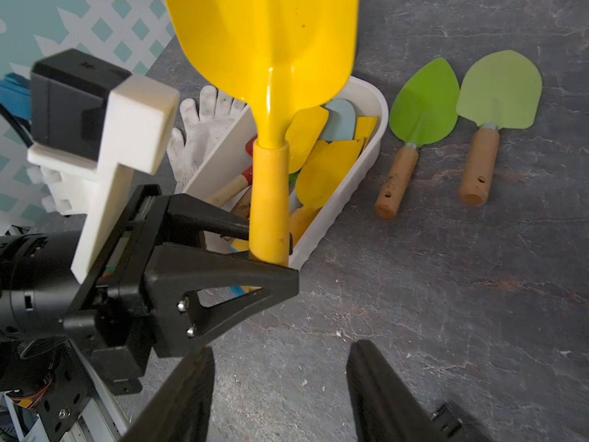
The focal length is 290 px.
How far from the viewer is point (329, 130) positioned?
0.347 metres

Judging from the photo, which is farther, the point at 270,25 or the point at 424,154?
the point at 424,154

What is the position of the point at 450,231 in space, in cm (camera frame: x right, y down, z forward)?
(15.4, 0.9, 29.8)

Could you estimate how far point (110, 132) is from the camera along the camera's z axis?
108 mm

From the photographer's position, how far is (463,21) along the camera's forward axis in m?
0.372

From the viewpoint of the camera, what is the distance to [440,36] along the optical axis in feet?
1.235

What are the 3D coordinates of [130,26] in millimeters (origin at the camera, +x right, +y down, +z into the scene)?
(-345, -380, 568)

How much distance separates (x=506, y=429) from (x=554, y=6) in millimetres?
419

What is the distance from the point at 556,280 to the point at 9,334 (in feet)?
1.293

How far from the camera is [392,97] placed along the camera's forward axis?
36.9 centimetres

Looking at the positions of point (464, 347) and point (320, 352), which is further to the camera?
point (320, 352)

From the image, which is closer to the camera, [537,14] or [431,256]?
[431,256]

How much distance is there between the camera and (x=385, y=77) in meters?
0.382

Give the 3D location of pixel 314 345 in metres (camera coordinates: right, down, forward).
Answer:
(0.019, 0.117, 0.303)

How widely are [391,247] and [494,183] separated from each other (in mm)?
117

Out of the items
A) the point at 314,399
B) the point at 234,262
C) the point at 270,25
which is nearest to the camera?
the point at 270,25

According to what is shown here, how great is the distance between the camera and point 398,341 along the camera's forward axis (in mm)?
281

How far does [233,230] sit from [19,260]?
116 mm

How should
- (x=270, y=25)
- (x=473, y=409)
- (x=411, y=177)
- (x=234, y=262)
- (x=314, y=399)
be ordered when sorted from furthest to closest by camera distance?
(x=411, y=177) > (x=314, y=399) > (x=473, y=409) > (x=234, y=262) > (x=270, y=25)

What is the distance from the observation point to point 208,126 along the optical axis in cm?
45.0

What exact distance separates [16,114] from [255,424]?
303 mm

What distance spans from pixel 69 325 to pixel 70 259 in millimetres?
45

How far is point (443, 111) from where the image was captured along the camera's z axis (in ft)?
1.087
